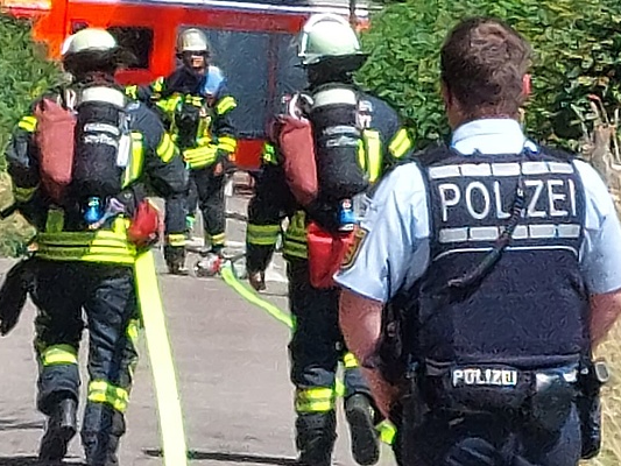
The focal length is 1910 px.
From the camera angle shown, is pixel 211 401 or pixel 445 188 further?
pixel 211 401

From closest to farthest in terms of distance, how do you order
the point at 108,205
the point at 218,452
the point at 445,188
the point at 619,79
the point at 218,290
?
the point at 445,188 → the point at 108,205 → the point at 218,452 → the point at 619,79 → the point at 218,290

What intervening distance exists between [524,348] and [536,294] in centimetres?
13

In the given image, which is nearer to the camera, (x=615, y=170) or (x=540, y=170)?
(x=540, y=170)

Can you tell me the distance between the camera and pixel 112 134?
7.00m

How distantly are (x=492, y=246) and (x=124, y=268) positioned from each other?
3.12m

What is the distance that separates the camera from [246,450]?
341 inches

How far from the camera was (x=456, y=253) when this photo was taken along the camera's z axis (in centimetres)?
438

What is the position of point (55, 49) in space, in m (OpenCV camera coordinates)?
(-3.04, -2.18, 22.80)

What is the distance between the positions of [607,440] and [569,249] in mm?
3095

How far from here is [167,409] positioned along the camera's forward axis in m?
7.76

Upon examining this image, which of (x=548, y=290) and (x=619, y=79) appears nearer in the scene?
(x=548, y=290)

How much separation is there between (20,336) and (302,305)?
5048 mm

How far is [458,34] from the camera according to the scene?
4.47 m

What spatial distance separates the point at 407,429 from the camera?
178 inches

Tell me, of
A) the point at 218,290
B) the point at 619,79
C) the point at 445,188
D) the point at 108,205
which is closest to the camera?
the point at 445,188

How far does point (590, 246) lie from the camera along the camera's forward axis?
4.53m

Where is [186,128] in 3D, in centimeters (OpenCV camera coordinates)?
(-97, -82, 1505)

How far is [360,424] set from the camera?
24.7 ft

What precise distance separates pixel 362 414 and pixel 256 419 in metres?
2.01

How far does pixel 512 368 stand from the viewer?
4.39 m

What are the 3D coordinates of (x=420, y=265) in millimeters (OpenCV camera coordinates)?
(253, 74, 4418)

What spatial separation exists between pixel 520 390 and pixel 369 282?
43 cm
